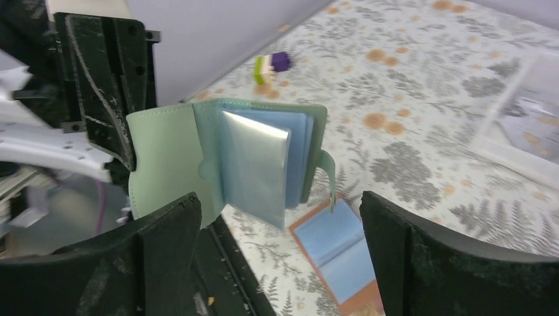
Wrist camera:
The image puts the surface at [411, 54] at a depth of sixty centimetres.
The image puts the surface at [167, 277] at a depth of ten centimetres.
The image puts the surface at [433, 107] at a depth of fifty-two centimetres.
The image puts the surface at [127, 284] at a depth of eight centimetres.
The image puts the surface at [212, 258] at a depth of forty-nine centimetres.
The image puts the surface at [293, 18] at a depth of eighty-four centimetres.
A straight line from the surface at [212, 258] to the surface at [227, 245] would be three centimetres long.
